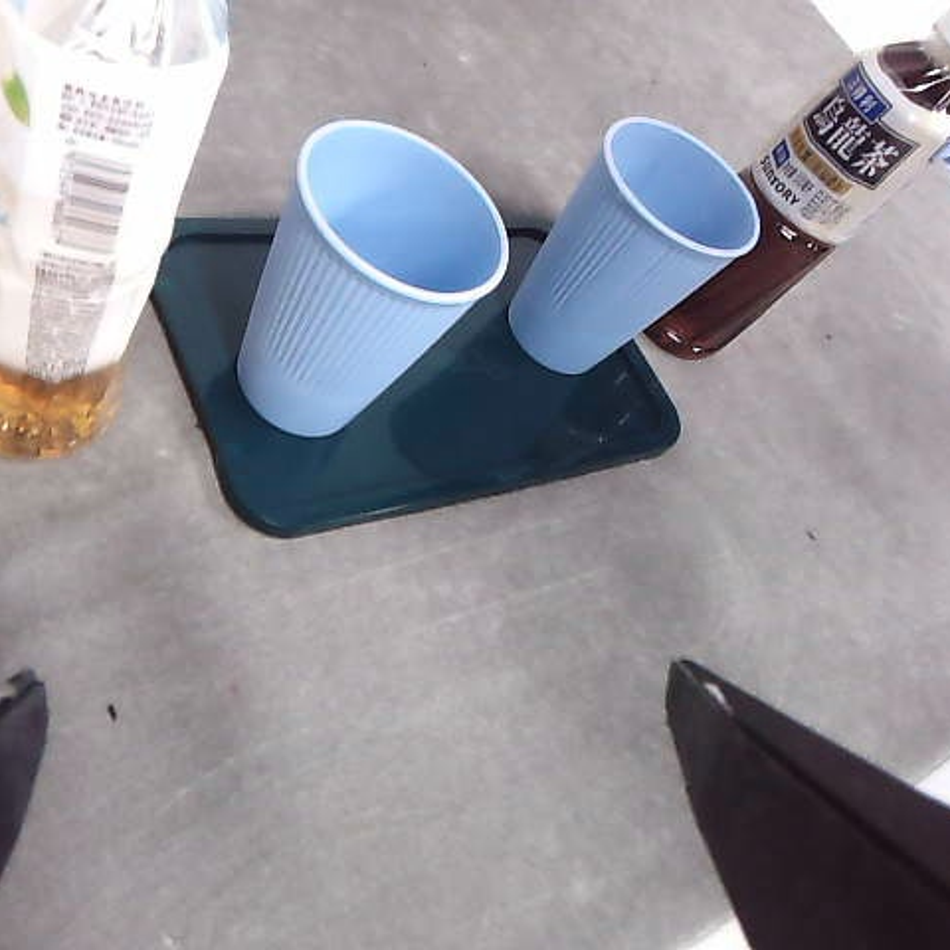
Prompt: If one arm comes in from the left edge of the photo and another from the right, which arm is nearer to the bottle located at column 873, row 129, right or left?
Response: right

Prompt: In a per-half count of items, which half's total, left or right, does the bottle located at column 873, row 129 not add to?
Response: left

